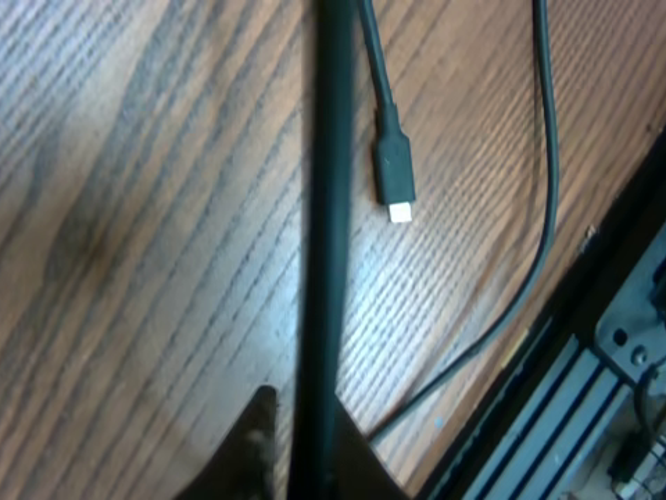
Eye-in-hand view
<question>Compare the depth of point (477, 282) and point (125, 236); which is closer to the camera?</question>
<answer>point (125, 236)</answer>
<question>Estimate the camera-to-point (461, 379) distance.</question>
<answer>20.7 centimetres</answer>
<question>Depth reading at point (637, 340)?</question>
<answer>20.5 centimetres</answer>
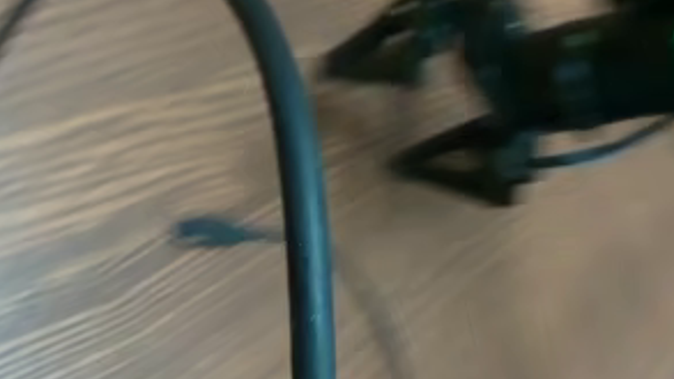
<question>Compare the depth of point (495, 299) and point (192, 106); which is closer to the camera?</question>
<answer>point (192, 106)</answer>
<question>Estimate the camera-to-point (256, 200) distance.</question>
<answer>43.6 centimetres</answer>
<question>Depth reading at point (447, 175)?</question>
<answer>48.8 centimetres</answer>
